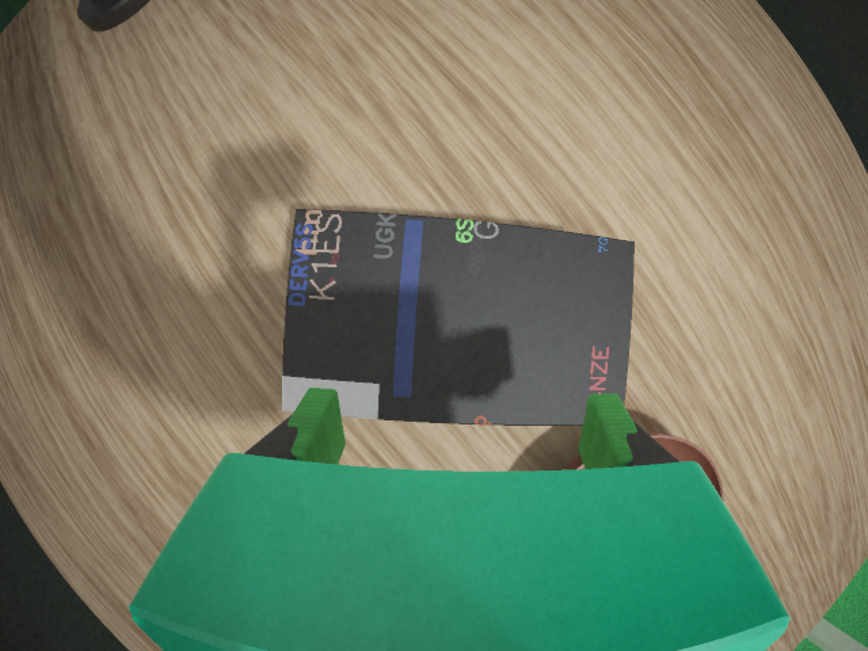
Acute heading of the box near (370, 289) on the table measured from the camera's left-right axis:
4°
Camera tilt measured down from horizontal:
87°
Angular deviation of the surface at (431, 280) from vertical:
90°
